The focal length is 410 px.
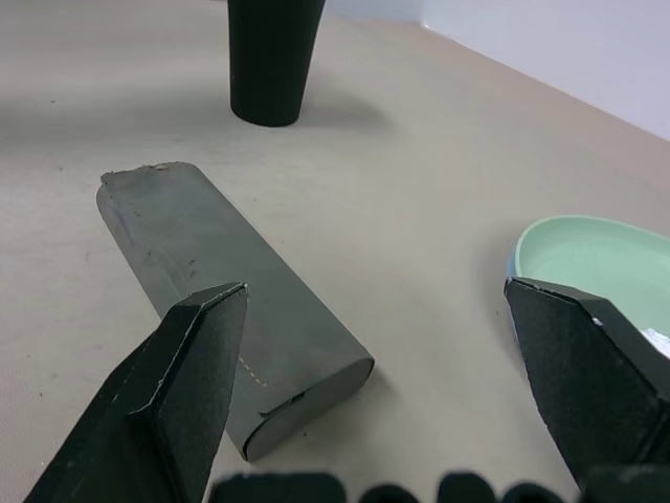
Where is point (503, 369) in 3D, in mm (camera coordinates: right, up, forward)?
(83, -57, 197)

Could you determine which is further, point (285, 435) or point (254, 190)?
point (254, 190)

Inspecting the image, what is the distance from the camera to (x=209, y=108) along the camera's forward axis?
353 millimetres

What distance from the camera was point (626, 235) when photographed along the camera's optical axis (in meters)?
0.27

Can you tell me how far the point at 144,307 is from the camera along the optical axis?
19.2 cm

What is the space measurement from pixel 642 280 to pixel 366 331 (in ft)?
0.65

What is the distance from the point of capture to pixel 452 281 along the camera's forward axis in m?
0.24

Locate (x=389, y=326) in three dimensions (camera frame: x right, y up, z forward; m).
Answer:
(0.029, -0.037, 0.204)

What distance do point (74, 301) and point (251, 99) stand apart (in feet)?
0.68

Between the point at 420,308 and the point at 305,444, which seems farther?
the point at 420,308

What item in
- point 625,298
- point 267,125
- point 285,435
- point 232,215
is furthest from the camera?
point 267,125

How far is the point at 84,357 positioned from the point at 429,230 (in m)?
0.21

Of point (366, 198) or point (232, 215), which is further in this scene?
point (366, 198)

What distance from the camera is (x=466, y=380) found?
189 millimetres

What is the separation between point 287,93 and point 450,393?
253 millimetres

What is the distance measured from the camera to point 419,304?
22.0 centimetres

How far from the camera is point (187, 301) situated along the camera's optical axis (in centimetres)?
8.3

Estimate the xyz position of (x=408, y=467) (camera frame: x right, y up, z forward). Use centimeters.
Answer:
(2.9, -8.1, 15.3)

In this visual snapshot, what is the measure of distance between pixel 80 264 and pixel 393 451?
16.9 cm

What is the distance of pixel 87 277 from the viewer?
198 mm

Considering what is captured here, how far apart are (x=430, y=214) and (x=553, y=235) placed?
80 mm

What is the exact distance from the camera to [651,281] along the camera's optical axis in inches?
10.43

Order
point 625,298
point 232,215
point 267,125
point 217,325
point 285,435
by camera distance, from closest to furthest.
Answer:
point 217,325 → point 285,435 → point 232,215 → point 625,298 → point 267,125
